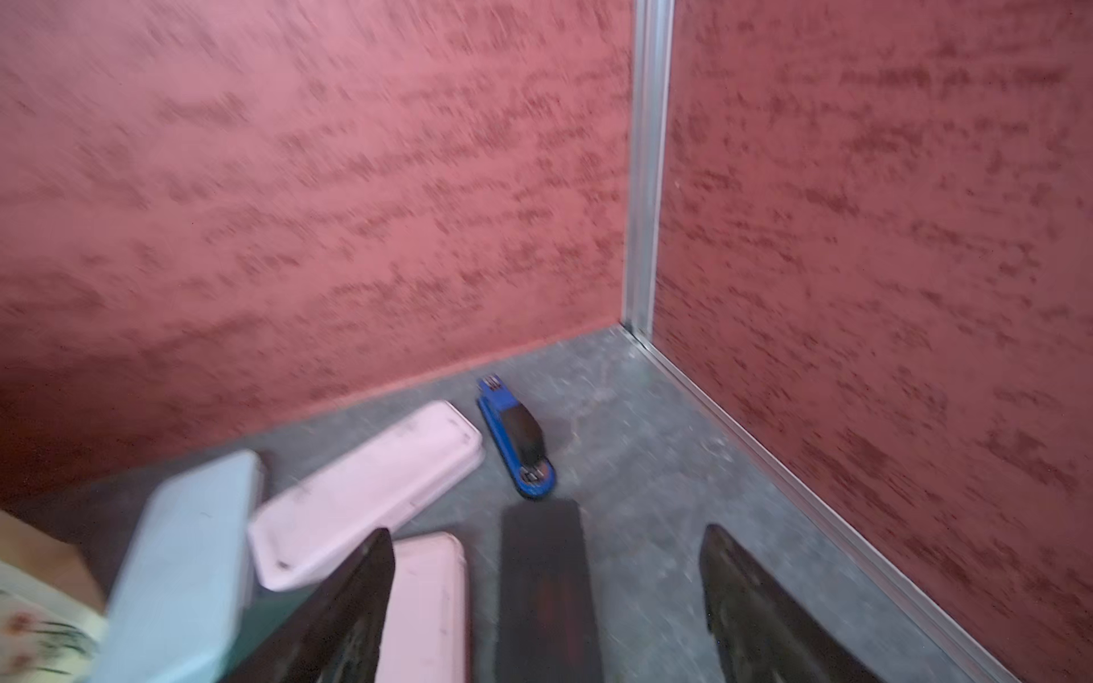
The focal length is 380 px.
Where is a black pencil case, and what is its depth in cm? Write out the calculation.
Position in the image: (543, 592)
Edge pixels: (499, 590), (591, 590)
Span in the image = 591 − 499 = 92 px
True span ≈ 6.6 cm
Distance from the camera = focal length × true span ÷ span in the image = 380 × 6.6 ÷ 92 = 27.3 cm
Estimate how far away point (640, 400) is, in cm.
46.2
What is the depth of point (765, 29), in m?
0.343
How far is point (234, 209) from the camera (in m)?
0.385
